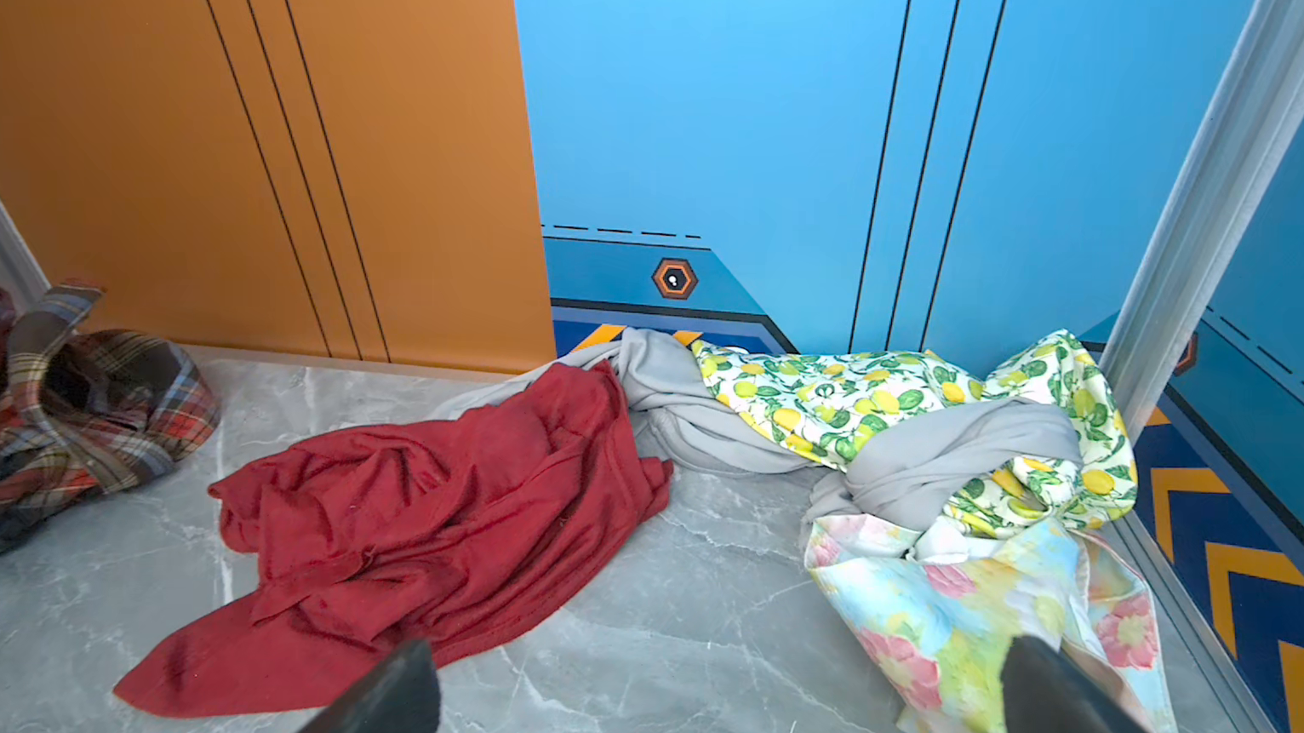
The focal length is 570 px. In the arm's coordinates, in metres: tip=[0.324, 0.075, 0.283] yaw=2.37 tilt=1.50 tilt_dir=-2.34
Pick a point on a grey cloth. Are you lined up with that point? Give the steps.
Grey cloth: at (956, 444)
Going straight down, the gripper lands: below the image
Gap right in the image ≈ 0.183 m
Gap up in the image ≈ 0.267 m
Image right, in the arm's axes = (cos(yaw), sin(yaw)) = (cos(2.37), sin(2.37)) = (-0.717, 0.697)
Image up, in the arm's axes = (-sin(yaw), cos(yaw)) = (-0.697, -0.717)
Move = gap right × image right + gap up × image up = 0.183 × (-0.717, 0.697) + 0.267 × (-0.697, -0.717) = (-0.317, -0.064) m
Goal = tip + move = (0.324, 0.075) + (-0.317, -0.064) = (0.007, 0.011) m
Length of the move = √((-0.317)² + (-0.064)²) = 0.323 m
Lined up (within 0.02 m)? 0.323 ≥ 0.02, so no
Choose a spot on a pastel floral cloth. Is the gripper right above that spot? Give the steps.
Pastel floral cloth: at (934, 604)
Going straight down, the gripper lands: below the image
Gap right in the image ≈ 0.117 m
Gap up in the image ≈ 0.131 m
Image right, in the arm's axes = (cos(yaw), sin(yaw)) = (cos(2.37), sin(2.37)) = (-0.717, 0.697)
Image up, in the arm's axes = (-sin(yaw), cos(yaw)) = (-0.697, -0.717)
Move = gap right × image right + gap up × image up = 0.117 × (-0.717, 0.697) + 0.131 × (-0.697, -0.717) = (-0.175, -0.012) m
Goal = tip + move = (0.324, 0.075) + (-0.175, -0.012) = (0.149, 0.063) m
Length of the move = √((-0.175)² + (-0.012)²) = 0.175 m
Lined up (within 0.02 m)? 0.175 ≥ 0.02, so no
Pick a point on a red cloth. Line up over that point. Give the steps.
Red cloth: at (434, 529)
Going straight down, the gripper lands: below the image
Gap right in the image ≈ -0.183 m
Gap up in the image ≈ 0.217 m
Image right, in the arm's axes = (cos(yaw), sin(yaw)) = (cos(2.37), sin(2.37)) = (-0.717, 0.697)
Image up, in the arm's axes = (-sin(yaw), cos(yaw)) = (-0.697, -0.717)
Move = gap right × image right + gap up × image up = -0.183 × (-0.717, 0.697) + 0.217 × (-0.697, -0.717) = (-0.020, -0.283) m
Goal = tip + move = (0.324, 0.075) + (-0.020, -0.283) = (0.304, -0.208) m
Length of the move = √((-0.020)² + (-0.283)²) = 0.284 m
Lined up before moving (within 0.02 m)? 0.284 ≥ 0.02, so no
